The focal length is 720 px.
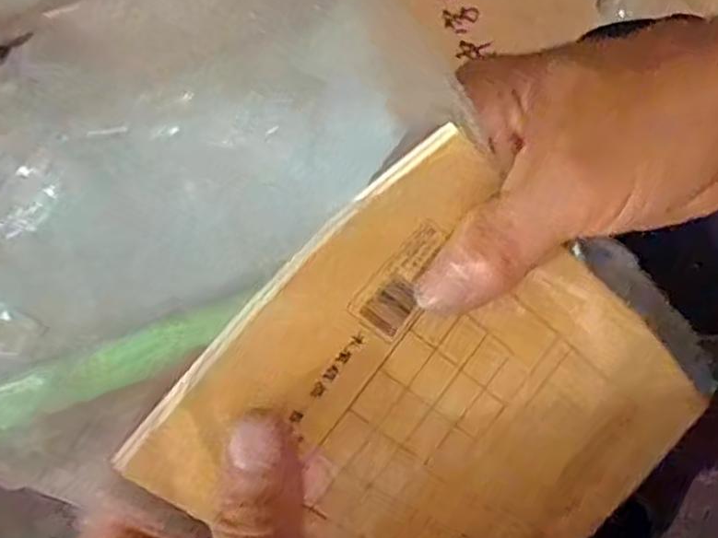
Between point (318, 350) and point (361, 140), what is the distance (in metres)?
0.516

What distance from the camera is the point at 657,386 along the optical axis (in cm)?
25.8

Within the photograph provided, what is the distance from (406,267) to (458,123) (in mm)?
47

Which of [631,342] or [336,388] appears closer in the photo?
[336,388]

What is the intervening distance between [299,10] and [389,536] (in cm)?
51.7

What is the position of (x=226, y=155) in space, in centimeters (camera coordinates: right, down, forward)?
(-11.5, -10.3, 70.1)

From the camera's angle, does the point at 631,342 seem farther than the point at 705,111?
Yes

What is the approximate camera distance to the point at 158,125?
2.241 feet

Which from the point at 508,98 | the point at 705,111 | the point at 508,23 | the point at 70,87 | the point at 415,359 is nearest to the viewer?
the point at 705,111

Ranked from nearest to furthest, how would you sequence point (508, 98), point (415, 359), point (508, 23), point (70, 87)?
point (508, 98) → point (415, 359) → point (508, 23) → point (70, 87)

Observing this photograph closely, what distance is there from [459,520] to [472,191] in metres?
0.116

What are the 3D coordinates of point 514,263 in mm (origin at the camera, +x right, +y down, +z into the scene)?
(44, -1, 202)

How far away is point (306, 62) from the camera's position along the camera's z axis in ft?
2.225

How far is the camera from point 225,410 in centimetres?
21.0

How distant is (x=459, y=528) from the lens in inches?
9.81

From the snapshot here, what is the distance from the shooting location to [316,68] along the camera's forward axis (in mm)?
681

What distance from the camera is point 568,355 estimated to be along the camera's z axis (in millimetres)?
235

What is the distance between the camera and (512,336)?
22.9 cm

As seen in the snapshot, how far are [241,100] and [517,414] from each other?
519 mm

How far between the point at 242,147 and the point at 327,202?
91 millimetres

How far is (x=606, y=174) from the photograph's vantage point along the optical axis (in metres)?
0.181

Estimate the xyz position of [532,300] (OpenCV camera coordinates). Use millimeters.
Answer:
(57, 11, 231)

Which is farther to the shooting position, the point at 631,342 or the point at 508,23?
the point at 508,23
